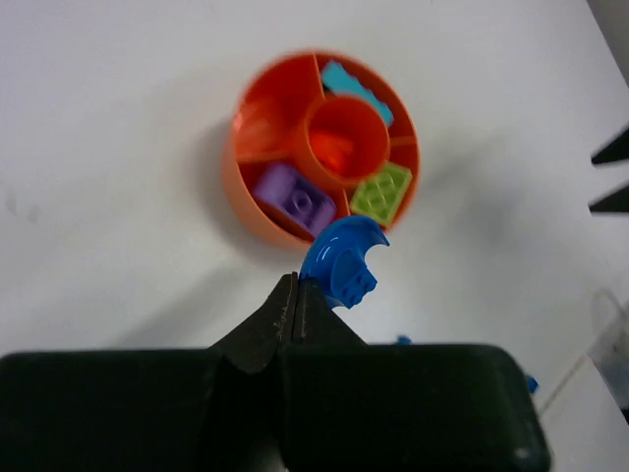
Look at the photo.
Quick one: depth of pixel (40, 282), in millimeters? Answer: 285 millimeters
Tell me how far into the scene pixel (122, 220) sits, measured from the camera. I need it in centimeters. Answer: 30.9 centimeters
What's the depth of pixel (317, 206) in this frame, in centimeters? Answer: 27.8 centimeters
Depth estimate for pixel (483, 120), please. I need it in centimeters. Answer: 46.1 centimeters
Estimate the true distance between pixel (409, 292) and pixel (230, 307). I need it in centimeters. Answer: 18.4 centimeters
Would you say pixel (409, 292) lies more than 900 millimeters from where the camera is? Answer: no
